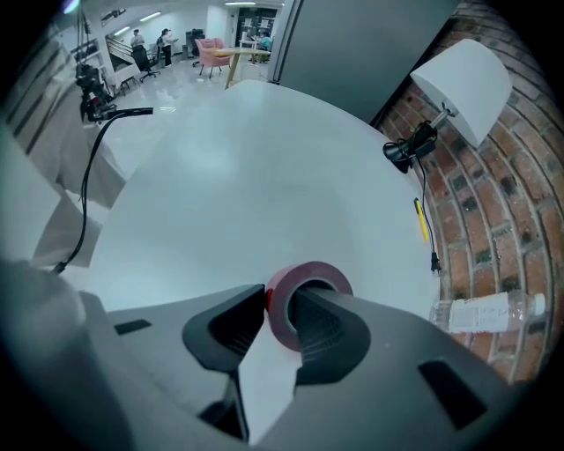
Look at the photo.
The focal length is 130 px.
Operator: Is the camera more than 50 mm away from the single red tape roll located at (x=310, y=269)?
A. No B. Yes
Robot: B. Yes
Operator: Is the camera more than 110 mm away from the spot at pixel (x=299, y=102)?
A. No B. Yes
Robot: B. Yes
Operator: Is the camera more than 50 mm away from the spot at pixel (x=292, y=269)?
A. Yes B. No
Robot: A. Yes
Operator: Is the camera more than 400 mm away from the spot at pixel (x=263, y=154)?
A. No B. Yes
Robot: A. No
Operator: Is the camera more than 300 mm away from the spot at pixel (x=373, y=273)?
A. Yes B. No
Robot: B. No
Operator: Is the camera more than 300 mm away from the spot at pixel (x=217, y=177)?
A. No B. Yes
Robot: A. No
